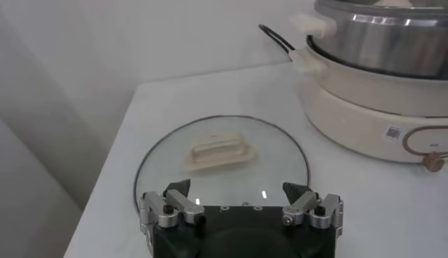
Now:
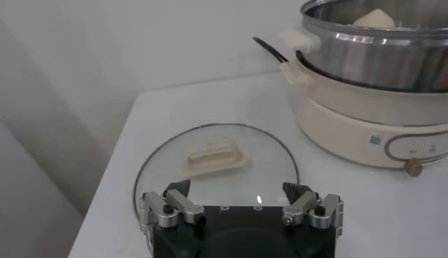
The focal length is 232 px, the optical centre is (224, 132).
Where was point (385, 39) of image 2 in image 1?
[408, 20]
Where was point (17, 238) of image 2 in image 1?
[15, 233]
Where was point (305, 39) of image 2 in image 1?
[319, 22]
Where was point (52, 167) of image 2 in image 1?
[51, 161]
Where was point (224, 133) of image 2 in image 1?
[229, 125]
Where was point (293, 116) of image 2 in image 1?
[301, 107]
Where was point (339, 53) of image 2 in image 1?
[356, 37]
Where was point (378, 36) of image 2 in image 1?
[400, 16]
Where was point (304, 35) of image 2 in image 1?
[317, 18]
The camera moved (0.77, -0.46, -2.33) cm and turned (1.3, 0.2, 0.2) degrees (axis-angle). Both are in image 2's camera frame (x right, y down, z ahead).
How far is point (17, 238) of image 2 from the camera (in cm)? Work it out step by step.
Same point in image 1: (15, 233)
Lens distortion: small
Without the rotation = (15, 233) rotated by (-1.3, -0.2, -0.2) degrees = (12, 240)
Shift in x = 12 - 17 = -5 px, too small to triangulate
Estimated depth ≈ 54.2 cm
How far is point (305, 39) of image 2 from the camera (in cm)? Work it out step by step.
Same point in image 1: (319, 22)
Lens distortion: small
Without the rotation = (319, 22) rotated by (-1.3, -0.2, -0.2) degrees = (317, 28)
Shift in x = 317 - 305 = 12 px
Pixels from centre = 317 - 224 = 93 px
Depth = (focal length × move right - pixels from centre × move ahead) / shift = (232 × 0.77 - 93 × (-2.33)) / 12 = (178.64 - (-216.69)) / 12 = 395.33 / 12 = 32.9 cm
